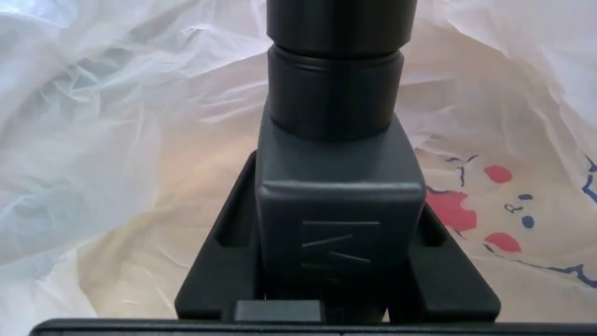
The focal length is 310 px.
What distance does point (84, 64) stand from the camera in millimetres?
115

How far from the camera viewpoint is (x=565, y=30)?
11.5cm

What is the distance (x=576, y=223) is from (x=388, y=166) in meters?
0.167

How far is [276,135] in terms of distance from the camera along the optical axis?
7.4cm

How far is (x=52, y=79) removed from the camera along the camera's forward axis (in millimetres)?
107

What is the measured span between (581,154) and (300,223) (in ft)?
0.524

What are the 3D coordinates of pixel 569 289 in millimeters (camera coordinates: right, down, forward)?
(127, 55, 140)

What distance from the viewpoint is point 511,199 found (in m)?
0.186

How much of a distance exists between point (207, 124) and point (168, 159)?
3.6 centimetres

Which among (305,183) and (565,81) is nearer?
(305,183)

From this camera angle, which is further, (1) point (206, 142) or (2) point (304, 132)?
(1) point (206, 142)

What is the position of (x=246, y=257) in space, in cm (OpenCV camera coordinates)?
(-1.2, 2.2, 7.6)

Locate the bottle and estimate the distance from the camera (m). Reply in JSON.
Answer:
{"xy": [337, 140], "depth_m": 0.071}

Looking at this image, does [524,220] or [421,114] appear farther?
[421,114]

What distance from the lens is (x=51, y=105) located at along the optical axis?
0.110 metres

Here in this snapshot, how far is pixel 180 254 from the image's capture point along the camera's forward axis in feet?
0.558

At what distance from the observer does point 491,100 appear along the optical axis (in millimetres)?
175

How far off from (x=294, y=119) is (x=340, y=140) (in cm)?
1.2
